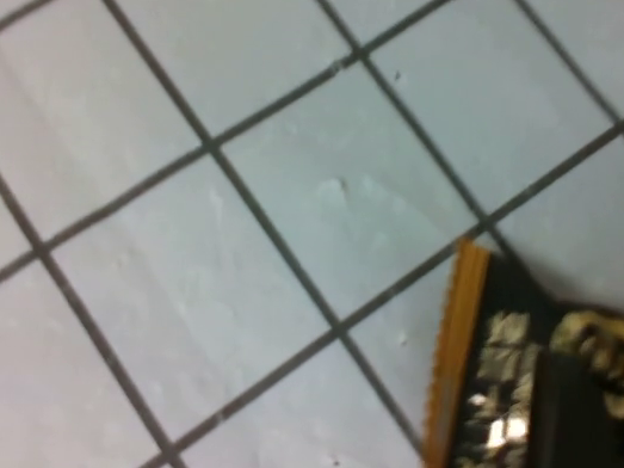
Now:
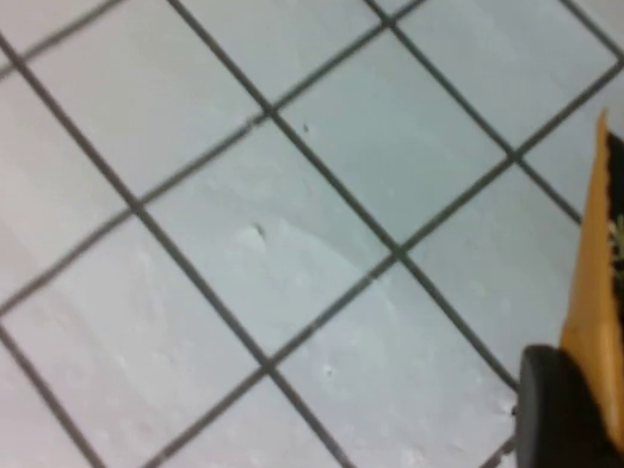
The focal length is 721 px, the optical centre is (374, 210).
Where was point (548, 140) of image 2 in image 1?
out of view
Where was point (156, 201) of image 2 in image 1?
[233, 141]
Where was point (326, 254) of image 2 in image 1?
[409, 216]
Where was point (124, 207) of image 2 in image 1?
[198, 145]
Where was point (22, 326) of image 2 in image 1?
[75, 262]
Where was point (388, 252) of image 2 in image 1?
[475, 221]
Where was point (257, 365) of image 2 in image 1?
[327, 328]
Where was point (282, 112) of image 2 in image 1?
[373, 56]
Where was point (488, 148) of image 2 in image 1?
[594, 115]
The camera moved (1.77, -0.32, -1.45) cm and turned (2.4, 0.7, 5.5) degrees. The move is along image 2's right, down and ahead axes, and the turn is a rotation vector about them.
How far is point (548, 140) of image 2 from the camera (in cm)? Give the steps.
In image 1: out of view, so can't triangulate
Estimated depth: about 18.5 cm
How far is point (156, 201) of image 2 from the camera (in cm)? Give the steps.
In image 1: (233, 141)
Lens distortion: small
Corrected for the turn = (233, 141) rotated by (-2.4, -0.7, -5.5) degrees = (220, 185)
Disparity in x = 220 - 156 = 64 px
Pixels from centre = 220 - 374 = -154 px
Depth = (focal length * move right - pixels from centre * move ahead) / disparity = (721 * 1.77 - (-154) * (-1.45)) / 64 = (1276.17 - 223.3) / 64 = 1052.87 / 64 = 16.5 cm
